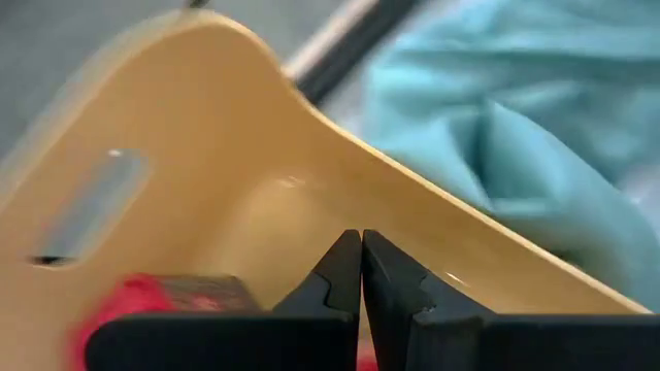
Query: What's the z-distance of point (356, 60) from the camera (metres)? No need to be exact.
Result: About 0.23 metres.
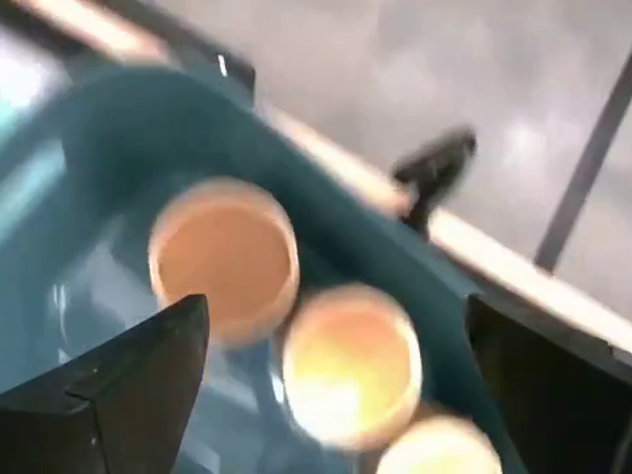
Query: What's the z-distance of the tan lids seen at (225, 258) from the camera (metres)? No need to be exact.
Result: About 0.17 metres.
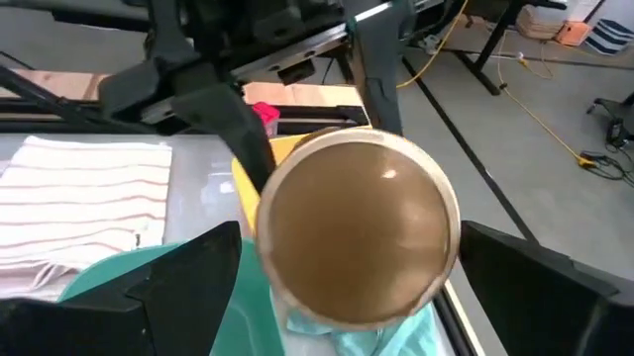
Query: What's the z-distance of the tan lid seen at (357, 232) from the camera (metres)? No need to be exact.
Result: About 0.10 metres.
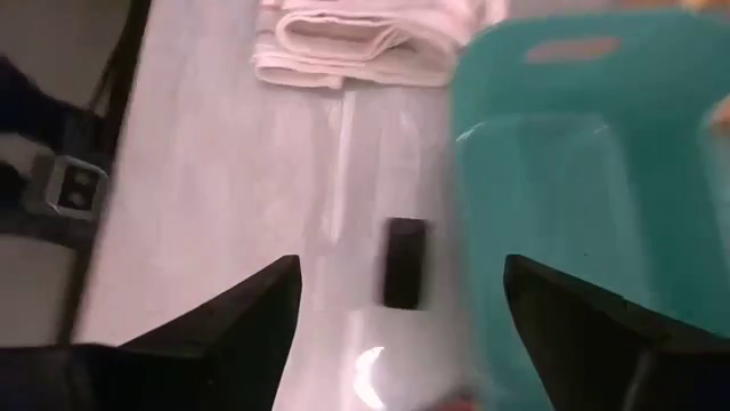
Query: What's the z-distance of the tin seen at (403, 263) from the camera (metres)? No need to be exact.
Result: About 0.31 metres.
